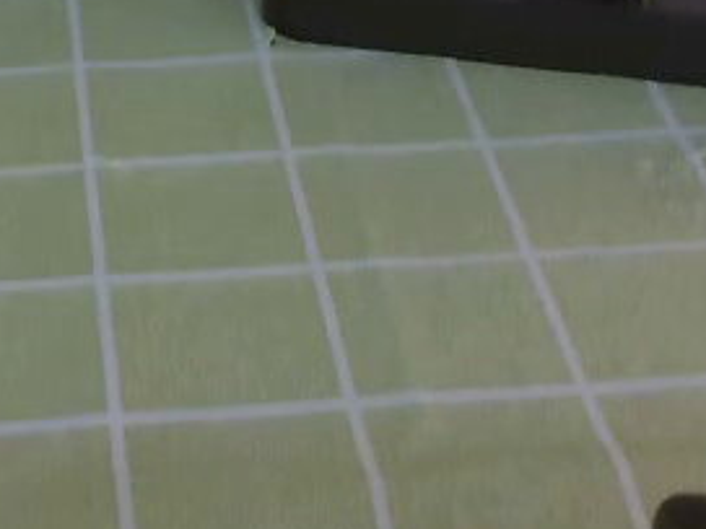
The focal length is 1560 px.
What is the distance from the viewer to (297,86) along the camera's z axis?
40.1cm

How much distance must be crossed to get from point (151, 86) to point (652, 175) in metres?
0.125

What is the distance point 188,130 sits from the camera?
385 millimetres

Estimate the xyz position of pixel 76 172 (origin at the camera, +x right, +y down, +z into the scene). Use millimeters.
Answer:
(-66, -22, 370)

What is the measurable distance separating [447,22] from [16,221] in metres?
0.124

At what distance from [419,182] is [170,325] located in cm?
7.7

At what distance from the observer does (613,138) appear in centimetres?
39.7

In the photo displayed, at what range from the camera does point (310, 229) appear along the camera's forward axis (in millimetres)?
363

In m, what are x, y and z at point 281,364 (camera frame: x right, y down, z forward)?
(-0.015, 0.021, 0.331)

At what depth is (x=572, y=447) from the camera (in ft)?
1.060

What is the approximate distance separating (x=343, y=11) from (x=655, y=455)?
145mm

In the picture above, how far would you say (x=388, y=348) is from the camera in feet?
1.108

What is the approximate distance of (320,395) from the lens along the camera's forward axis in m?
0.326

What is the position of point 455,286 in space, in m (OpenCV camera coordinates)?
(0.023, 0.005, 0.354)

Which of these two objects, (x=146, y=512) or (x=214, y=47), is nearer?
(x=146, y=512)

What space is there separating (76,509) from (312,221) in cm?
9.8

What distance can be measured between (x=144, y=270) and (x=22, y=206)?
0.118ft

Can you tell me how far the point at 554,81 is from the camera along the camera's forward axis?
1.351ft

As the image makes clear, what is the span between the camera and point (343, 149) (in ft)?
1.262
